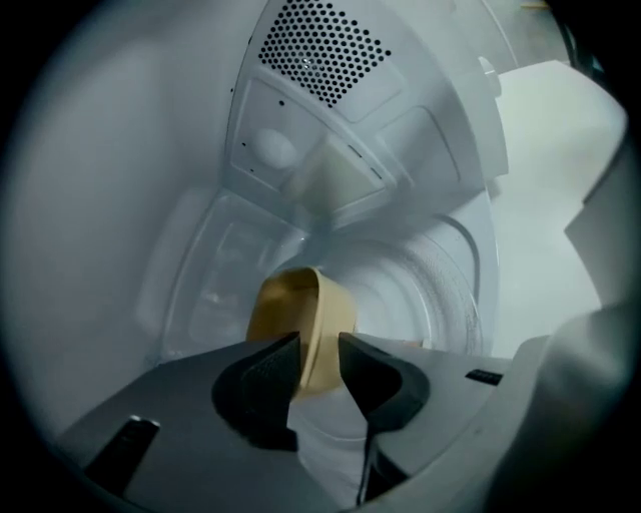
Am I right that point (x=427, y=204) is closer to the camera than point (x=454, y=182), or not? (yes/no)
No.
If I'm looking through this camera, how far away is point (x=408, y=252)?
4.6 inches.
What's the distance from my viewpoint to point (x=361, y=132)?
3.2 inches.
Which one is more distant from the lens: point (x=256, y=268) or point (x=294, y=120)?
Point (x=256, y=268).
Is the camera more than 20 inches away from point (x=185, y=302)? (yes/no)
No.
